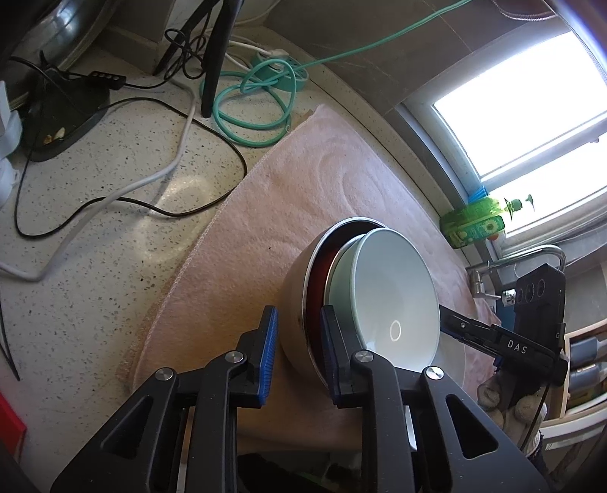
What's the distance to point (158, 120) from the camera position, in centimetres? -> About 19.6 cm
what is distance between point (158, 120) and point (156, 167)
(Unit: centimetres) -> About 6.9 cm
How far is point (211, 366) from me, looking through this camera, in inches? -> About 2.8 in
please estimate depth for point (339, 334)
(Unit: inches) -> About 3.6 in
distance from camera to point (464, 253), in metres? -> About 0.608 m
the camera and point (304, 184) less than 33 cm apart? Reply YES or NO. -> YES
